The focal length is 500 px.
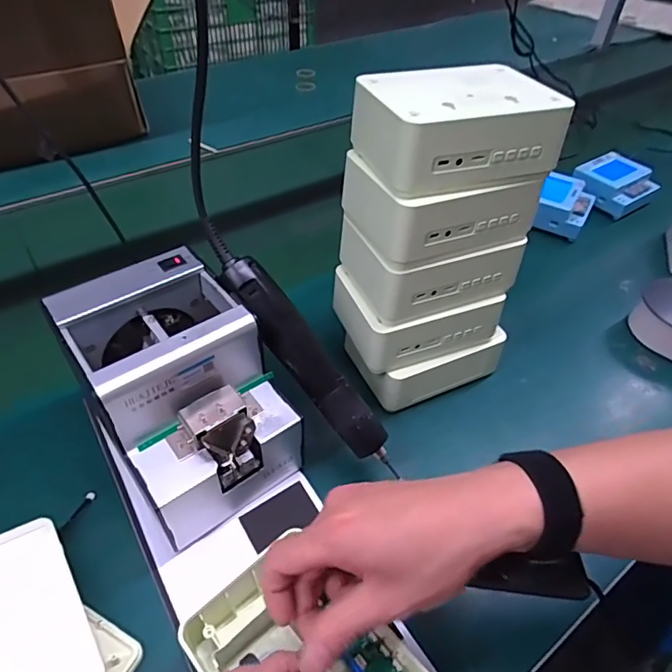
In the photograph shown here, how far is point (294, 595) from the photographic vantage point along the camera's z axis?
0.30 m

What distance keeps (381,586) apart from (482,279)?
0.897ft

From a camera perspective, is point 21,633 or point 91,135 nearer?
point 21,633

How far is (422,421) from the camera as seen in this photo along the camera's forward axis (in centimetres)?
49.4

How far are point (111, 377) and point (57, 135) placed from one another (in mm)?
663

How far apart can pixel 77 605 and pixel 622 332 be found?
616 mm

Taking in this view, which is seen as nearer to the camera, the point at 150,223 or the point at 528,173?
the point at 528,173

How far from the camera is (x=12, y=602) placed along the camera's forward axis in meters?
0.34

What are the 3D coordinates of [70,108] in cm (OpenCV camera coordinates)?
(-42.9, -36.7, 80.6)

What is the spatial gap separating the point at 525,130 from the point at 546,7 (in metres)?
1.74

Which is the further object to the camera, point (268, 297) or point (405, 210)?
point (268, 297)

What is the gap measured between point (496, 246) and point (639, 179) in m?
0.52

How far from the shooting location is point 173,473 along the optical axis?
14.26 inches

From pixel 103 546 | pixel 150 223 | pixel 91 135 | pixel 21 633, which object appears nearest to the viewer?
pixel 21 633

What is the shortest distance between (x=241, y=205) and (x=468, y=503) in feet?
2.48

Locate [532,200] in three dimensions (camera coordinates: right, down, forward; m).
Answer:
(0.162, -0.112, 0.410)

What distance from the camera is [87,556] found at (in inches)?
15.47

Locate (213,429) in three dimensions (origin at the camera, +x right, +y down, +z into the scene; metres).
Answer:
(-0.090, 0.069, 0.367)

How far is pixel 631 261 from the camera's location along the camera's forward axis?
0.70 m

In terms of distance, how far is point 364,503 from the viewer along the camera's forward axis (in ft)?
0.91

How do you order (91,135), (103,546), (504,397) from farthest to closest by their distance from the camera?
(91,135), (504,397), (103,546)

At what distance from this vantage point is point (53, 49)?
0.80m

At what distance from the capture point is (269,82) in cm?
114.1
